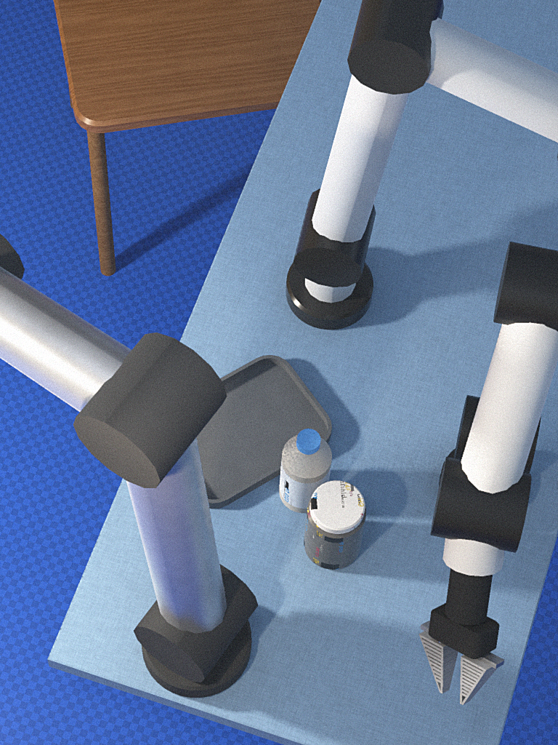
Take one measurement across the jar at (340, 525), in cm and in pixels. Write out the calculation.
Physical size ≈ 7.2 cm
Edge pixels: (306, 521), (363, 528)
Size in pixels = √((363 − 306)² + (528 − 521)²) = 57 px
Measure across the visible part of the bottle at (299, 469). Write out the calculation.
Physical size ≈ 6.2 cm
Edge pixels: (281, 468), (329, 473)
Size in pixels = √((329 − 281)² + (473 − 468)²) = 48 px
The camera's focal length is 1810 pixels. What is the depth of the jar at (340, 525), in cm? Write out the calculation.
Depth = focal length × physical size / size in pixels = 1810 × 7.2 / 57 = 228.6 cm
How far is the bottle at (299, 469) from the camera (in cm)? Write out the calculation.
Depth = focal length × physical size / size in pixels = 1810 × 6.2 / 48 = 233.8 cm
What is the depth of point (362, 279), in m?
2.520
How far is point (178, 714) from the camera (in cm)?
288.9
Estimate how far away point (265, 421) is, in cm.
244.2
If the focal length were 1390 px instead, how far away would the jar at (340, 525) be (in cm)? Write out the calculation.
Depth = focal length × physical size / size in pixels = 1390 × 7.2 / 57 = 175.6 cm
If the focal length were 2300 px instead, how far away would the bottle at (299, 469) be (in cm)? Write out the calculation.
Depth = focal length × physical size / size in pixels = 2300 × 6.2 / 48 = 297.1 cm
